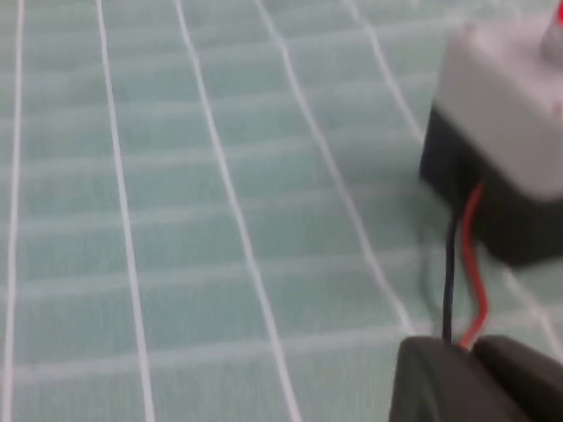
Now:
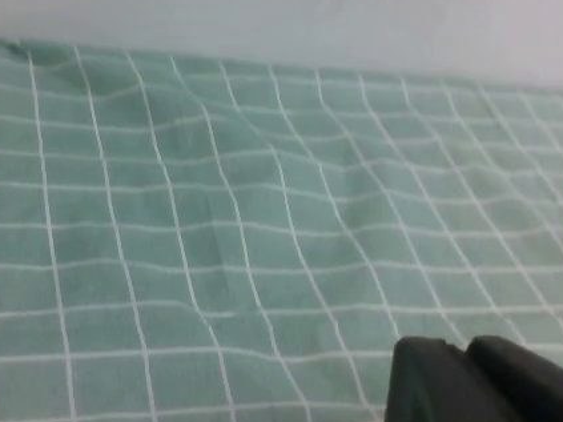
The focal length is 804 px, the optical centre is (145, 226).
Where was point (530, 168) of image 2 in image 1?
out of view
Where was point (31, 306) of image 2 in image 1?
[233, 23]
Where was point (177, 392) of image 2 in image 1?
[416, 64]
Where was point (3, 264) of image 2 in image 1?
[197, 0]
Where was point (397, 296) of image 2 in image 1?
out of view
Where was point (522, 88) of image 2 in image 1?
out of view
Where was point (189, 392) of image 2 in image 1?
[430, 63]
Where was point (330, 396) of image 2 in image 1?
out of view
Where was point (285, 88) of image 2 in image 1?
out of view
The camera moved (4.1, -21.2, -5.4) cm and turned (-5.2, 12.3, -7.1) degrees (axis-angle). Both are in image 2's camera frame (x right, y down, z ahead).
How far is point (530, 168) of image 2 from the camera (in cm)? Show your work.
Match in image 1: out of view, so can't triangulate
Depth ≈ 74.0 cm
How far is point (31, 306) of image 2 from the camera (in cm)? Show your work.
Match in image 1: (233, 23)
Lens distortion: small
With the camera's turn undone = (233, 23) rotated by (5.2, -12.3, 7.1) degrees = (90, -54)
Disparity in y = -54 − 306 = -360 px
Pixels from centre = -54 − 226 = -280 px
Depth = (focal length × move down − pixels from centre × move ahead) ÷ disparity = (804 × (-21.2) − (-280) × (-5.4)) ÷ (-360) = (-17044.8 − 1512) ÷ (-360) = -18556.8 ÷ (-360) = 51.5 cm
